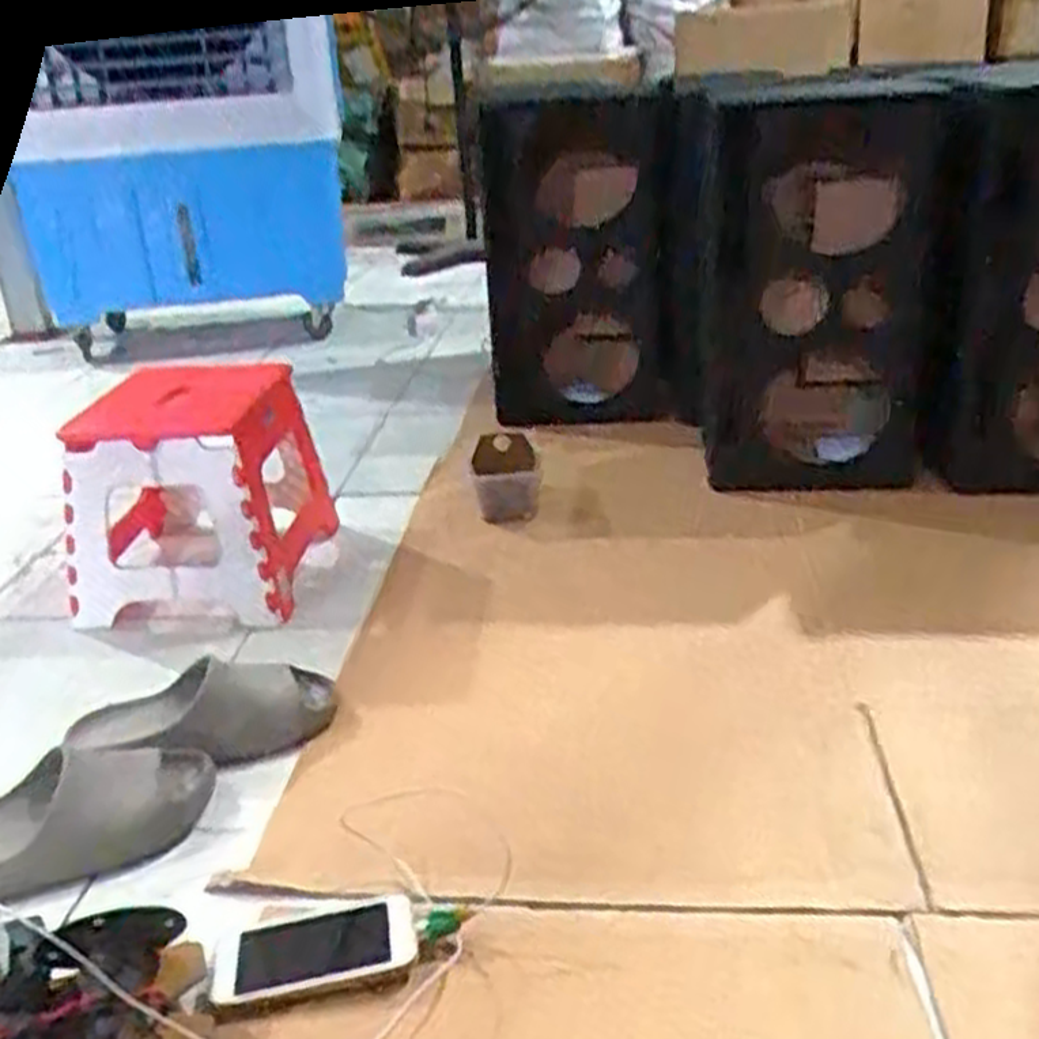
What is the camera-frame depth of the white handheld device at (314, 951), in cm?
86.4
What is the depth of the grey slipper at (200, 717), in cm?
112.3
